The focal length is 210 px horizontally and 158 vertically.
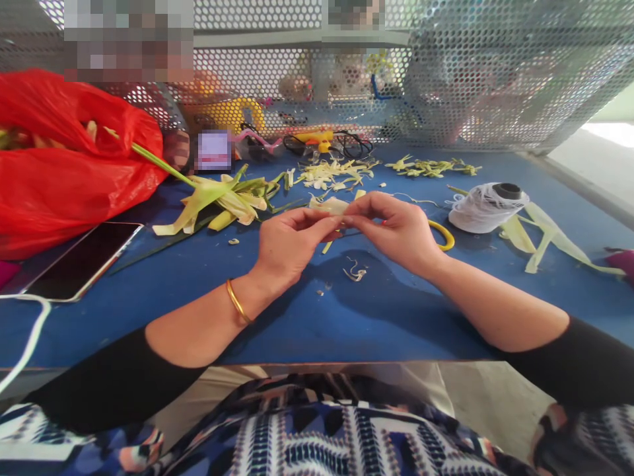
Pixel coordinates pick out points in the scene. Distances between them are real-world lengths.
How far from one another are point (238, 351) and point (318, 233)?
0.636 ft

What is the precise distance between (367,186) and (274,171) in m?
0.22

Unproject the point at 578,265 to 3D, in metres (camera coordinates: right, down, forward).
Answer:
(0.384, 0.054, 0.307)

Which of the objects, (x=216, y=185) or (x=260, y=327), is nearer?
(x=260, y=327)

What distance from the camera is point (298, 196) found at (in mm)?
420

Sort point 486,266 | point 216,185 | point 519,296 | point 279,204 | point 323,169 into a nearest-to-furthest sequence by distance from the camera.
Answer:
point 519,296 < point 486,266 < point 216,185 < point 279,204 < point 323,169

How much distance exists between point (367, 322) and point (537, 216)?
398 millimetres

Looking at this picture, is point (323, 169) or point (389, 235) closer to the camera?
point (389, 235)

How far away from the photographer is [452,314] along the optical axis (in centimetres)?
25.9

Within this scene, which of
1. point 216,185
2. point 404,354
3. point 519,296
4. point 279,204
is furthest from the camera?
point 279,204

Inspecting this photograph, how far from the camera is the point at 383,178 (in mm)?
465

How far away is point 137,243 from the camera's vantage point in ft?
1.09

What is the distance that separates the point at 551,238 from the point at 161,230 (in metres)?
0.63

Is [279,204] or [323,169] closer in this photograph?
[279,204]

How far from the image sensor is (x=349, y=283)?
0.29 meters

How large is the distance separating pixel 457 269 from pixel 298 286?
18.7 cm

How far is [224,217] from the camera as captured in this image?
1.161 feet

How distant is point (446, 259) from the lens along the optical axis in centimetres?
20.8

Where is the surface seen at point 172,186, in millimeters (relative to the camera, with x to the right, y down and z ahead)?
(-304, -143, 440)

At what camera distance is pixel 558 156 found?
1613mm

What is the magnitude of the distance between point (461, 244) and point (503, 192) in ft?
0.36

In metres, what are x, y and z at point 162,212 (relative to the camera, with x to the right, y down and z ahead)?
(-0.292, -0.064, 0.395)

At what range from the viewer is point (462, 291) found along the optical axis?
0.657 ft
